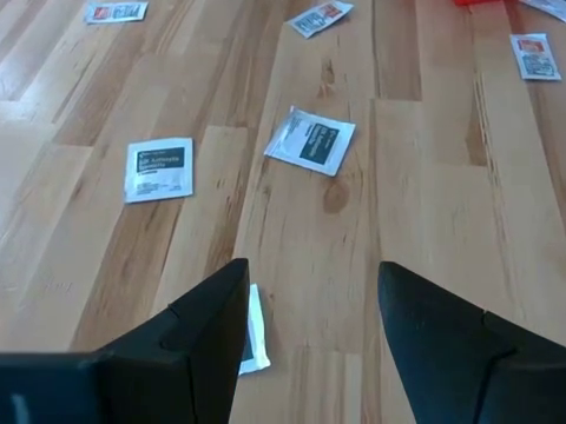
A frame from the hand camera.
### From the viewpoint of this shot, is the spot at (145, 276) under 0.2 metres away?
No

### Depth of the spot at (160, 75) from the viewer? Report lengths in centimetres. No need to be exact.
It's about 35 centimetres away.

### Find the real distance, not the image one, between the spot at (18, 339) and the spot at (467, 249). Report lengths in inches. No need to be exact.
Around 11 inches.

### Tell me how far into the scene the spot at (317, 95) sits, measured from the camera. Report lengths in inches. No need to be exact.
About 13 inches.

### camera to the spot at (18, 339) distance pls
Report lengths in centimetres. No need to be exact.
Approximately 23 centimetres.

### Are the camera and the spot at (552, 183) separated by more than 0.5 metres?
No

